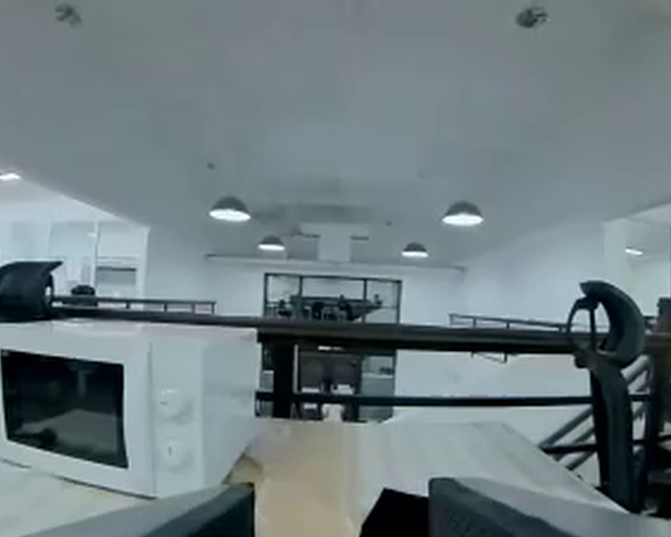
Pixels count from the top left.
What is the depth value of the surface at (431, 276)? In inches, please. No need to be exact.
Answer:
294 in
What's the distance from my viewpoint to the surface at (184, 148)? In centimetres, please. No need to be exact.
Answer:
454 cm
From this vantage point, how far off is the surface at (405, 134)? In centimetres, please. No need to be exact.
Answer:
419 cm
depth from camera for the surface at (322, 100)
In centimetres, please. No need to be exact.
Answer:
374 cm
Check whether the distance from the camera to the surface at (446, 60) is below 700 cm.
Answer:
yep
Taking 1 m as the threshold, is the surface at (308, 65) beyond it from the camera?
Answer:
yep
